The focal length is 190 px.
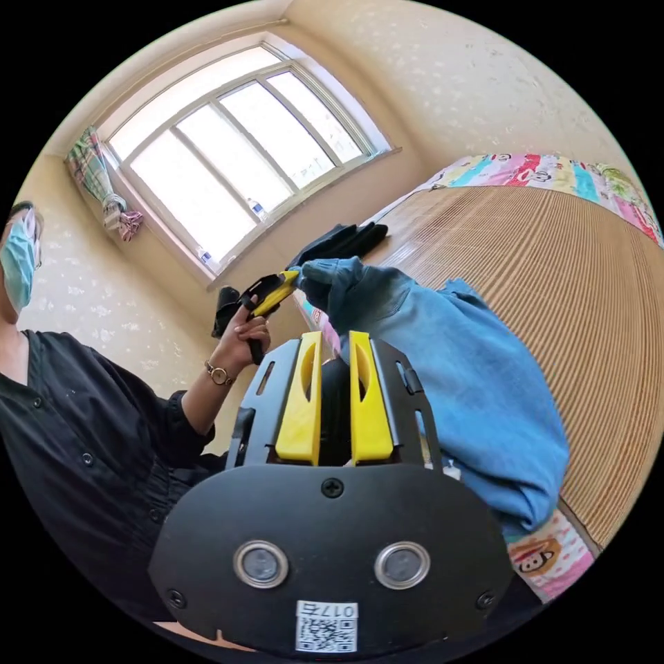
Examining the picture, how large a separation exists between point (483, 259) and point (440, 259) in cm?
9.8

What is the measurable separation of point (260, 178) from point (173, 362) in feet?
4.285

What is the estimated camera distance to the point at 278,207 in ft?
3.748

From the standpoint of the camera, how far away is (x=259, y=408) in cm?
7.3

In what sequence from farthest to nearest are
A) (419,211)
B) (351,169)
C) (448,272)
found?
(351,169), (419,211), (448,272)

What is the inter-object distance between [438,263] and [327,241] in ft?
1.191

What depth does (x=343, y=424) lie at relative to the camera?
0.348 m

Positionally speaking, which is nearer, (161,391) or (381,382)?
(381,382)

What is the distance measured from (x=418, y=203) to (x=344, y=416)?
87.3 cm

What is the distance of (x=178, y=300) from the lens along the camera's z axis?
3.533 ft

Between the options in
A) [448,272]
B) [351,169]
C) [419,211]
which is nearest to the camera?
[448,272]

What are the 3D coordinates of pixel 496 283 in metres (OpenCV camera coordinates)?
(0.285, -0.093, 0.250)

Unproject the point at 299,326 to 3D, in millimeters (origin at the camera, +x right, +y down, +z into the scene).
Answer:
(-227, -97, 1453)

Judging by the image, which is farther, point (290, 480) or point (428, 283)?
point (428, 283)

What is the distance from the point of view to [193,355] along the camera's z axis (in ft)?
3.233

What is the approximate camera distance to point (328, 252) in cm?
59.0

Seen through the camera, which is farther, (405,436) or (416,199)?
(416,199)

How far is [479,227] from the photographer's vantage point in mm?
358

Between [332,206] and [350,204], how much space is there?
0.438ft

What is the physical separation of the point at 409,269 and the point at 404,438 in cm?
44.5

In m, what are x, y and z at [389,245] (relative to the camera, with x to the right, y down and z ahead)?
(0.192, -0.297, 0.564)

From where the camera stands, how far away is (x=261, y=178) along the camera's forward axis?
1.037 meters

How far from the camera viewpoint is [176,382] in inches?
29.11
